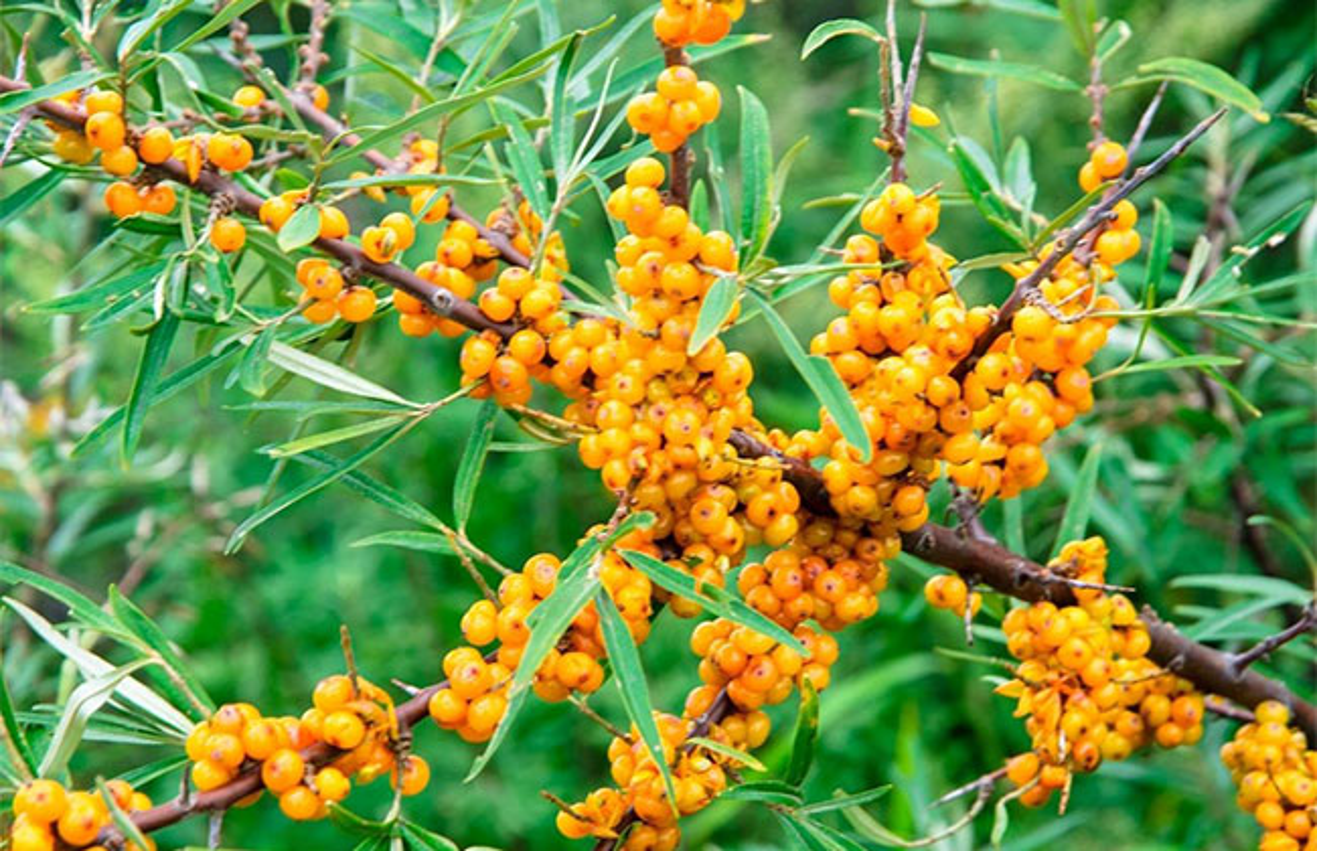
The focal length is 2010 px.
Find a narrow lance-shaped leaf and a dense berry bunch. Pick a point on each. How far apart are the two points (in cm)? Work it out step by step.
Narrow lance-shaped leaf: at (556, 623), depth ≈ 36.1 cm
Dense berry bunch: at (1089, 681), depth ≈ 44.3 cm
Offset across the image ≈ 11.5 cm
Depth offset = 44.3 − 36.1 = 8.2 cm
Straight-line distance = √(offset across the image² + depth offset²) = √(11.5² + 8.2²) = 14.1 cm
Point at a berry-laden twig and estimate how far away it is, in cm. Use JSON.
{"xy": [1076, 238], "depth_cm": 39.1}
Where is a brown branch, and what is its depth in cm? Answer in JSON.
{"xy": [1052, 590], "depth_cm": 44.9}
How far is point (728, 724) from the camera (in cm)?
42.1
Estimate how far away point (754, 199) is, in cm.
40.5
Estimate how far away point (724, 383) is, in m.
0.402
